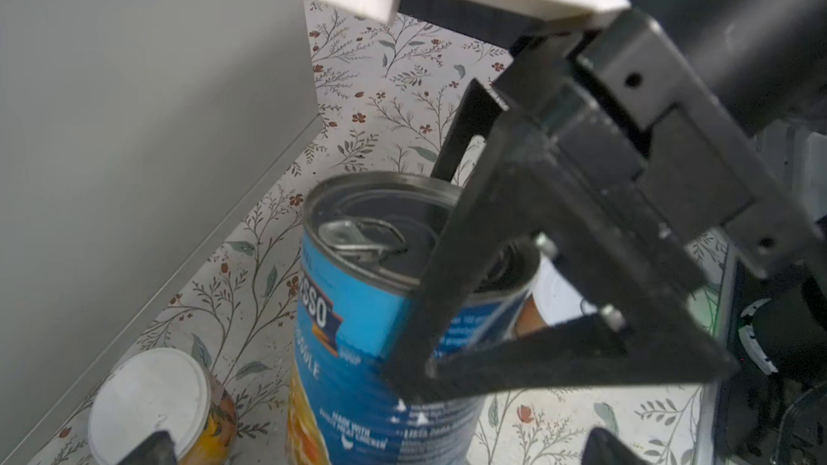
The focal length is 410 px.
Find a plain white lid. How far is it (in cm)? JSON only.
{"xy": [154, 394], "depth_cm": 24.2}
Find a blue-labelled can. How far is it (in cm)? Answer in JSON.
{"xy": [373, 452], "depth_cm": 13.8}
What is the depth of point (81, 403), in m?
0.310
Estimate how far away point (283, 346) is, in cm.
33.3
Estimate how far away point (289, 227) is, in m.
0.396
